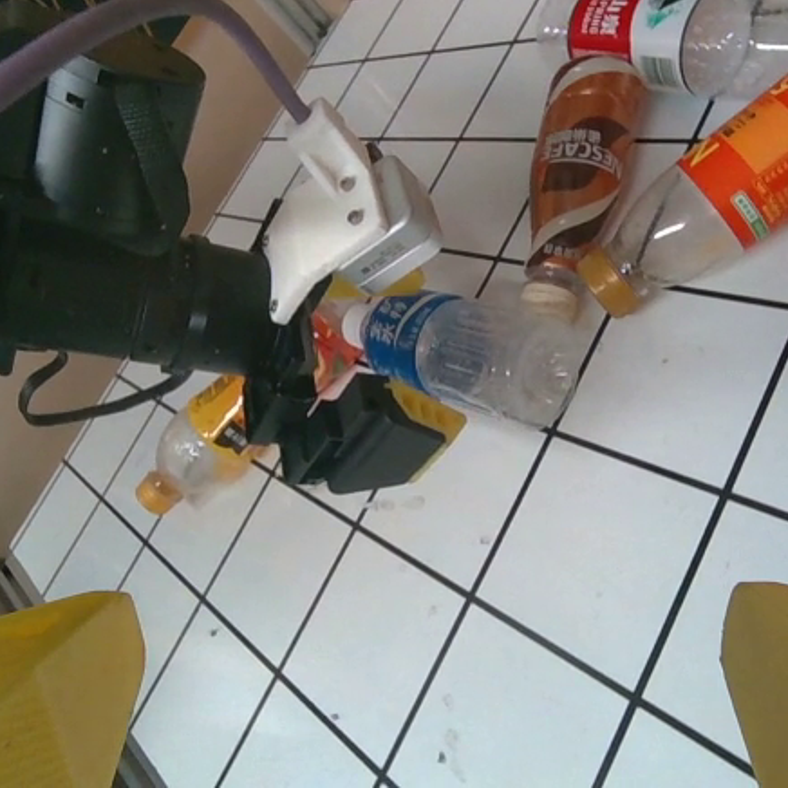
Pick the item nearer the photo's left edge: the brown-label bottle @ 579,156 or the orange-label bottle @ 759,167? The brown-label bottle
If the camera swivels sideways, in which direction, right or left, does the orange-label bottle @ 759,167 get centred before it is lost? Right
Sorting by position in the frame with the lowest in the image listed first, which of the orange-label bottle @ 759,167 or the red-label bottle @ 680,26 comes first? The orange-label bottle
